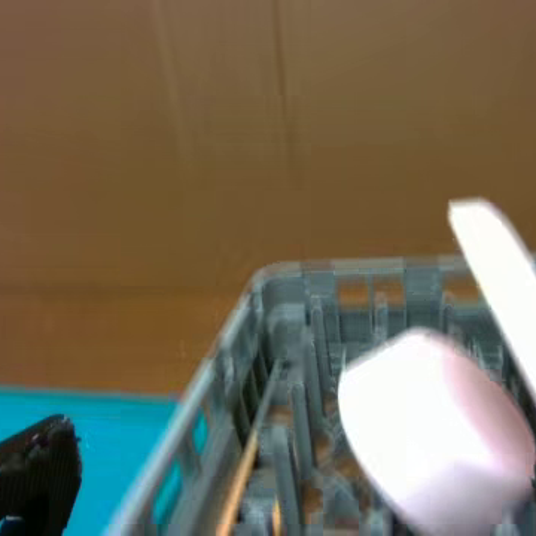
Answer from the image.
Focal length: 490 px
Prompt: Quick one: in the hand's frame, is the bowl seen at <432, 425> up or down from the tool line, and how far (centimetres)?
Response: Move 9.1 centimetres down.

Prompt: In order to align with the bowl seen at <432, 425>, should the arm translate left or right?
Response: Going by the photo, right.

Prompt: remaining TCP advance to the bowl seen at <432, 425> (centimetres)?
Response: Roughly 10.3 centimetres ahead of the tips.

